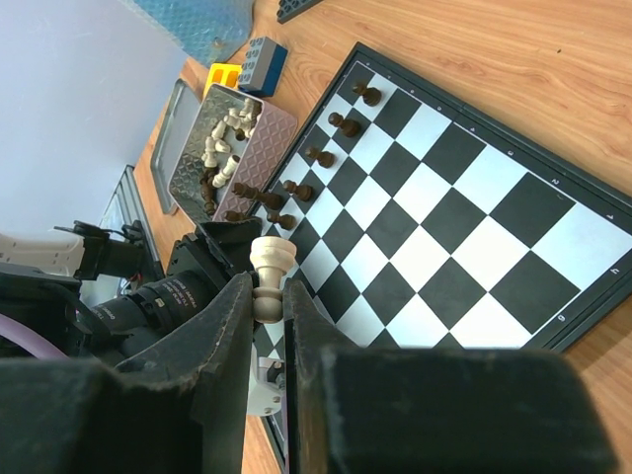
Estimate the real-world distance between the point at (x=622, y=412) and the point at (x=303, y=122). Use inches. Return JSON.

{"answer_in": 15.0}

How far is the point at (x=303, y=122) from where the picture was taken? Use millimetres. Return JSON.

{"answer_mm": 487}

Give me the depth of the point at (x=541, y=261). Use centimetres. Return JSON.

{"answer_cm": 25.4}

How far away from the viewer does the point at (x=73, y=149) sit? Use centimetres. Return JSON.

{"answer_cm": 86.2}

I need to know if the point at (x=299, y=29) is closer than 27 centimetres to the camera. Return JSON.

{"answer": false}

